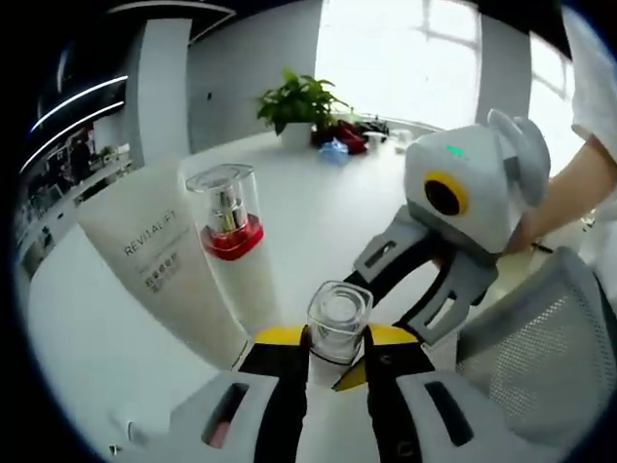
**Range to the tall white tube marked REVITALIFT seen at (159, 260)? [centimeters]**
about 7.7 cm

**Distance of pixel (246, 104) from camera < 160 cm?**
no

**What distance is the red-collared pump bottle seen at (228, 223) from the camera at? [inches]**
about 4.7 in

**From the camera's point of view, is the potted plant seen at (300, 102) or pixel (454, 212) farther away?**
the potted plant seen at (300, 102)

